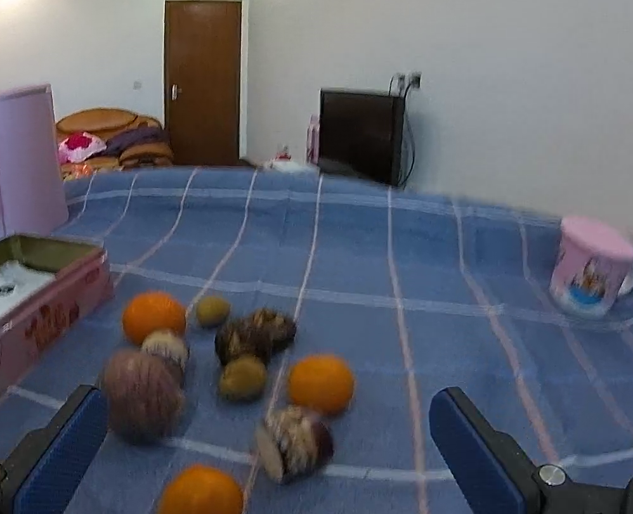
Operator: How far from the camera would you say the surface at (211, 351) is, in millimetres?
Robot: 265 mm
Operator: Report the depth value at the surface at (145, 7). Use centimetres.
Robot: 334.6 cm
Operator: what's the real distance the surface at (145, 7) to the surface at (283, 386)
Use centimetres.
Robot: 458.8 cm
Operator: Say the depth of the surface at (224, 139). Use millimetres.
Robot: 4365 mm
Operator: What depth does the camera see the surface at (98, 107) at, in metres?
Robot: 3.534 m
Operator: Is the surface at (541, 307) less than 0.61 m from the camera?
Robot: yes
